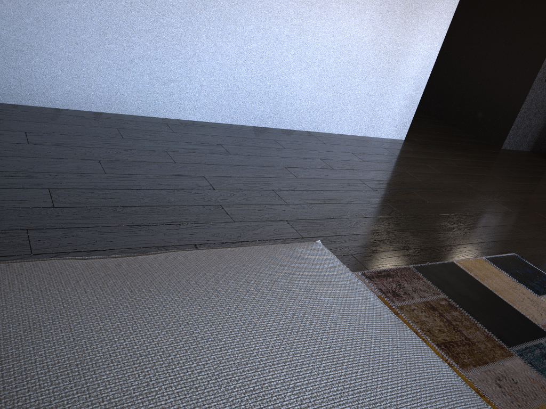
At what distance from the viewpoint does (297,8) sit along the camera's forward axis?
310 centimetres

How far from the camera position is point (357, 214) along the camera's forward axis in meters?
2.43

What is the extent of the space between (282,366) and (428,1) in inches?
141

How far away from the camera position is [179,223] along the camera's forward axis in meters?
1.88

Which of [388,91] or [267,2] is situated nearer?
[267,2]

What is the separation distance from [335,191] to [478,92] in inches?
137

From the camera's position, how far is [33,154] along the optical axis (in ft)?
6.87

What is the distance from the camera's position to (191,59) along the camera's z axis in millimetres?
2928

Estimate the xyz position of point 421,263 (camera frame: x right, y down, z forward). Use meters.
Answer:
(0.67, 0.25, 2.12)

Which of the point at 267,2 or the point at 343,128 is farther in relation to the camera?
the point at 343,128

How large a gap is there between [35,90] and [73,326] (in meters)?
2.27

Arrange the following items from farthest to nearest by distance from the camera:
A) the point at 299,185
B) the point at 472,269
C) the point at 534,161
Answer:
the point at 534,161
the point at 299,185
the point at 472,269

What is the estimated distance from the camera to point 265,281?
38.6 inches

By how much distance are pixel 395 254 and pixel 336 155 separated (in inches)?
49.9

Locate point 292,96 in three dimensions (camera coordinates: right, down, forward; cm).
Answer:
(15, -81, 343)

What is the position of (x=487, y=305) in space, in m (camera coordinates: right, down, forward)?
(0.87, 0.40, 1.91)

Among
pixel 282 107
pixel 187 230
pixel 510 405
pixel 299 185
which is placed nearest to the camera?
pixel 510 405

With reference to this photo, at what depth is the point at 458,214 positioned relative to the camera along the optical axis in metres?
2.84

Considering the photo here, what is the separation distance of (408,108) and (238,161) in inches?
80.2

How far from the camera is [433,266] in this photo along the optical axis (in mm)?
2107

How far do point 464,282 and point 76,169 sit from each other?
5.77 feet

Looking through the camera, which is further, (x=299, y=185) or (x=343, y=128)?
(x=343, y=128)

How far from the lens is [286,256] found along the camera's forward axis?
113cm
